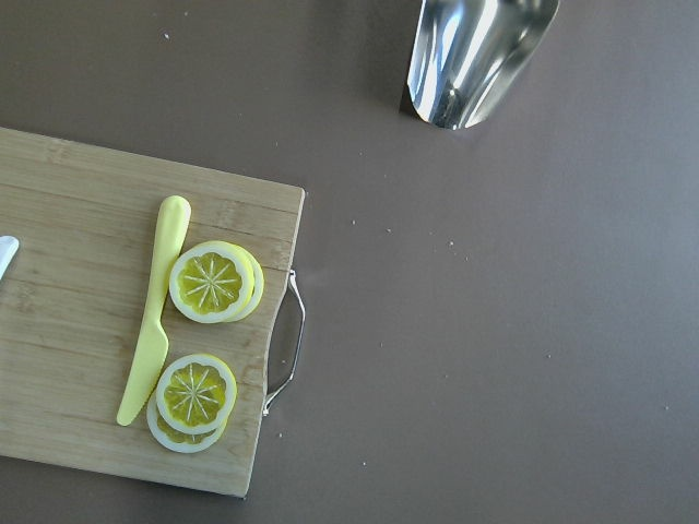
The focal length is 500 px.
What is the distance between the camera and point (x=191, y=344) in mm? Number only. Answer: 373
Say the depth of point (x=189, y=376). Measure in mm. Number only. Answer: 367
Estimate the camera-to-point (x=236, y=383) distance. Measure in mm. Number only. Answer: 376
